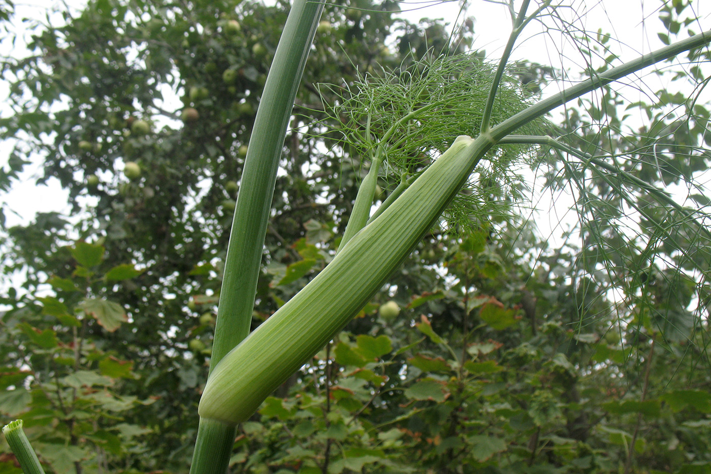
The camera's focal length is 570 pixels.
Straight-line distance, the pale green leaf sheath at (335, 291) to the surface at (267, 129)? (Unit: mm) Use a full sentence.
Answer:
Measured in 3D, the distance from the pale green leaf sheath at (335, 291) to the surface at (267, 129) is 66 millimeters.
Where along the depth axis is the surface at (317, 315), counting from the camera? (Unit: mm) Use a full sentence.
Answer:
The depth of the surface at (317, 315) is 178 millimeters.
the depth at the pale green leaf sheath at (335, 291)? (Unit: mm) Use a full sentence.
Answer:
The pale green leaf sheath at (335, 291) lies at roughly 180 millimeters from the camera.
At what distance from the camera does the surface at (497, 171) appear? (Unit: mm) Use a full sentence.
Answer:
The camera's distance to the surface at (497, 171) comes out to 259 millimeters.
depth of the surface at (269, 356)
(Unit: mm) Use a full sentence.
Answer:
The depth at the surface at (269, 356) is 177 millimeters.
